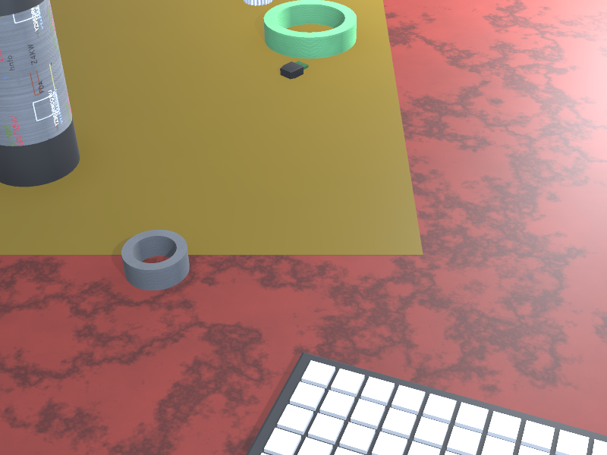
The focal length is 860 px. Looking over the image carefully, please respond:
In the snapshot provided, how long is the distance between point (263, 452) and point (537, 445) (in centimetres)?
15.3

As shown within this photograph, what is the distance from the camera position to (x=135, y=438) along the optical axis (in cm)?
51.1

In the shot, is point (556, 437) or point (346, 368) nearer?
point (556, 437)

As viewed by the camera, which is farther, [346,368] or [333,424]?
[346,368]

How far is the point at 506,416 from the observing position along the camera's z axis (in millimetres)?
500

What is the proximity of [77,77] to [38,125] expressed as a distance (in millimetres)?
201

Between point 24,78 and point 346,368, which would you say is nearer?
point 346,368

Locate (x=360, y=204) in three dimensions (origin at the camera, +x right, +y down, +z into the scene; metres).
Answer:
(0.046, -0.019, 0.699)

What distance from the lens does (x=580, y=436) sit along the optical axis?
0.488 meters

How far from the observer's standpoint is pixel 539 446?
48.3 centimetres

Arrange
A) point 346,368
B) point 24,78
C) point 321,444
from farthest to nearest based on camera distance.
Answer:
point 24,78
point 346,368
point 321,444

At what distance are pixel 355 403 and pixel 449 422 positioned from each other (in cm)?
5.6

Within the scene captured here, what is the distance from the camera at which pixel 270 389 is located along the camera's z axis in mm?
541

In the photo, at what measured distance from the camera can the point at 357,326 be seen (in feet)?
1.921

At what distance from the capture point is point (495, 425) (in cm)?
49.5

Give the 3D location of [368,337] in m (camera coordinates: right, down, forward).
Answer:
(0.043, 0.074, 0.577)

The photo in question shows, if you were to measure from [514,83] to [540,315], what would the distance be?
0.342 meters

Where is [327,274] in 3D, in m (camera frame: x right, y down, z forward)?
(0.017, 0.035, 0.629)

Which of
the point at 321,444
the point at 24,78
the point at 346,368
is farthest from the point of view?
the point at 24,78

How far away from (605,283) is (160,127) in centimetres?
41.4

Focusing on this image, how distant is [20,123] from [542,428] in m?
0.456

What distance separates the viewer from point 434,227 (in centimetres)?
67.4

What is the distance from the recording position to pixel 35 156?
0.709 metres
